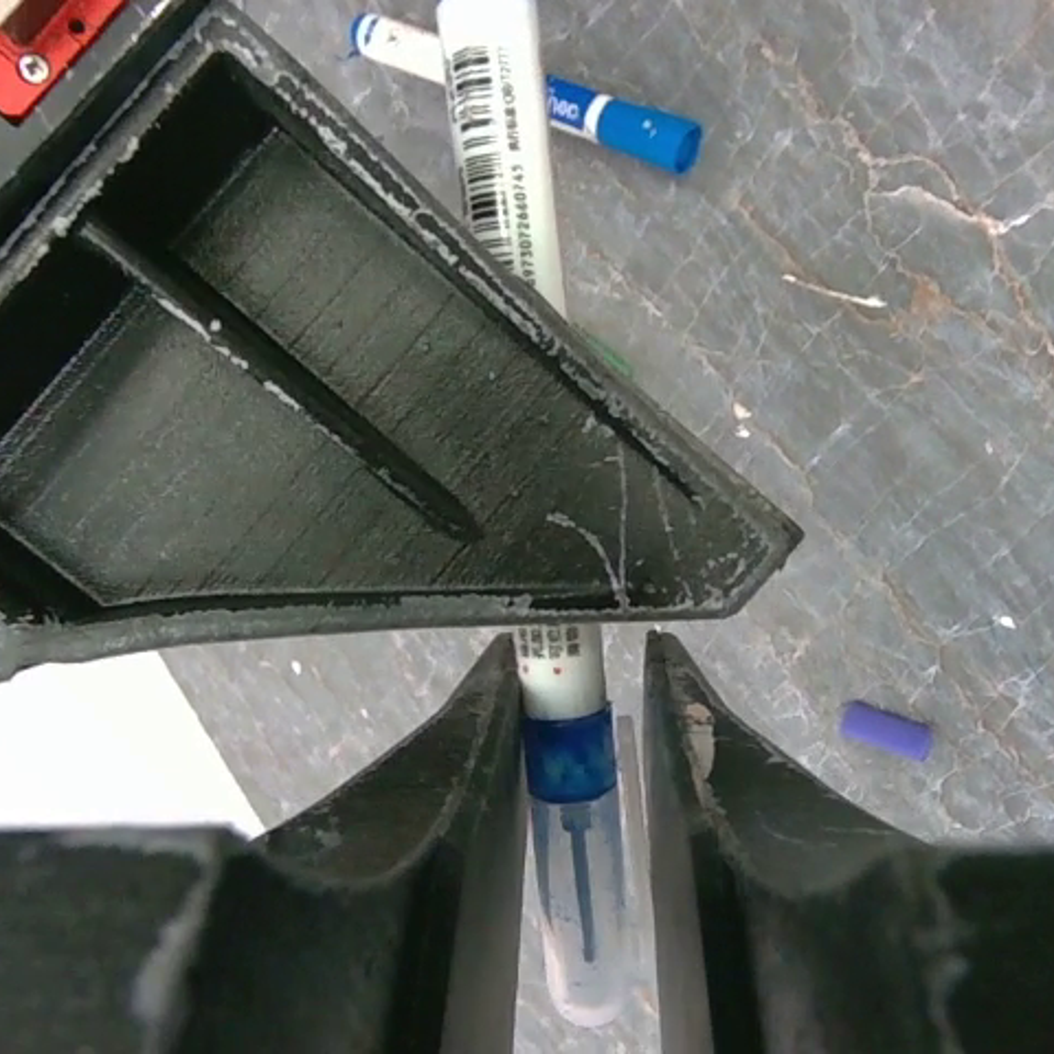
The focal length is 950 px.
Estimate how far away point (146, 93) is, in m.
0.084
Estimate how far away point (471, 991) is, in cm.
7.3
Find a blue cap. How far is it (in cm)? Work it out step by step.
Location: (646, 132)
Edges: (600, 114), (696, 152)
Size in pixels = √((696 − 600)² + (152 − 114)²) = 103 px
True size ≈ 3.3 cm
Distance = focal length × true size / size in pixels = 950 × 3.3 / 103 = 30.4 cm
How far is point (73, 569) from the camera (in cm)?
10.3
